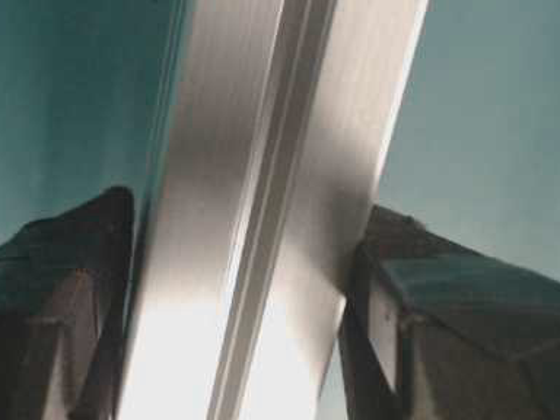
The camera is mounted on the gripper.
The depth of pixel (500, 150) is 9.3 in.
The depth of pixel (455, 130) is 9.1 in.
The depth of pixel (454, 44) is 8.8 in.
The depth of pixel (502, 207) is 9.5 in.
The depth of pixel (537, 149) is 9.3 in.
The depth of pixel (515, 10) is 8.7 in.
